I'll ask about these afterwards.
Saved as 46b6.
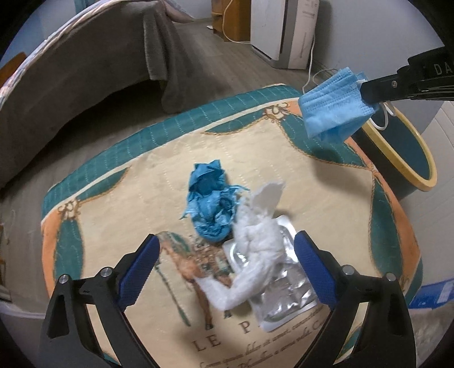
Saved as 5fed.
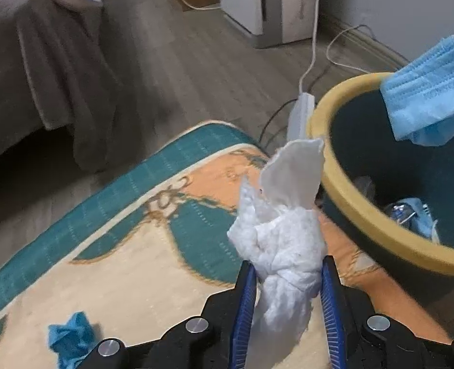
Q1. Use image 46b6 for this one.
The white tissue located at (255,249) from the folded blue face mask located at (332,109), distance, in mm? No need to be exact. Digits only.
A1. 139

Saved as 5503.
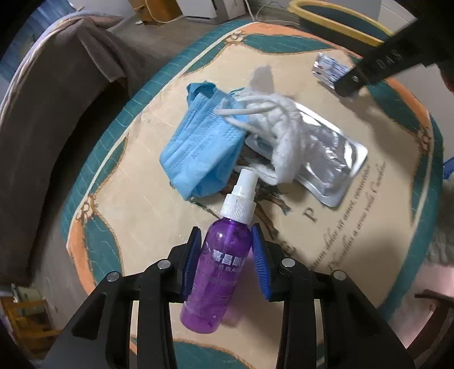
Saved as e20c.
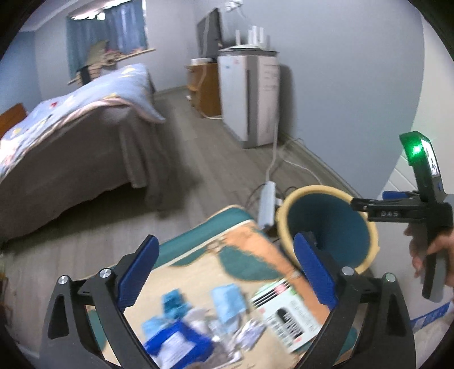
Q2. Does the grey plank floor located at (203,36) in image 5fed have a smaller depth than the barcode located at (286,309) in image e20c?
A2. No

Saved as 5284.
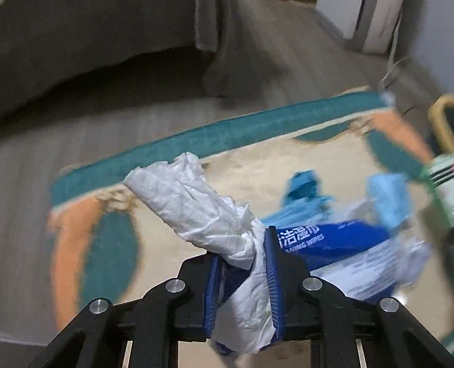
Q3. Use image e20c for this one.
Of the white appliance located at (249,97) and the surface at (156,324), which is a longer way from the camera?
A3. white appliance located at (249,97)

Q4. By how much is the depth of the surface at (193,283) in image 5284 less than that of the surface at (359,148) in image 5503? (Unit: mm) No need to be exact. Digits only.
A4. 41

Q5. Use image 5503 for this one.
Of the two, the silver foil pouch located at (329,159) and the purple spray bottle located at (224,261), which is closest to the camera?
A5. purple spray bottle

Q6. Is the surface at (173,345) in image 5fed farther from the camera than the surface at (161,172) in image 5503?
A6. No

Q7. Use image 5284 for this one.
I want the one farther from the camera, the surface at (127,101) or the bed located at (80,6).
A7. surface at (127,101)

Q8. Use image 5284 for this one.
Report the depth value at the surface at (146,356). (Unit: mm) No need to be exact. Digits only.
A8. 48

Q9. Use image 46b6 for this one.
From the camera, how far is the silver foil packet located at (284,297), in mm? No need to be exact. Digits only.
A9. 125

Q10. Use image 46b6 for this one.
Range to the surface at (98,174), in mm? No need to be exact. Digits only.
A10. 189

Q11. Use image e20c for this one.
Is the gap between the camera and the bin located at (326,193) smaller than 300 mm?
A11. No

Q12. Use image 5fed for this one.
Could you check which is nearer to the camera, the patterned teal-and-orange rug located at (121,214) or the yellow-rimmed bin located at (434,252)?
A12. yellow-rimmed bin

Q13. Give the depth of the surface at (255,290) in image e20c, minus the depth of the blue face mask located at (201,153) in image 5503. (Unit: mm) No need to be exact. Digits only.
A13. 156

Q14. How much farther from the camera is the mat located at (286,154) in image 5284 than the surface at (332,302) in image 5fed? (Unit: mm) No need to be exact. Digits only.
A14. 212

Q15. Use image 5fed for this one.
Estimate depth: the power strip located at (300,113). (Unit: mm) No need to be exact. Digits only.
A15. 574

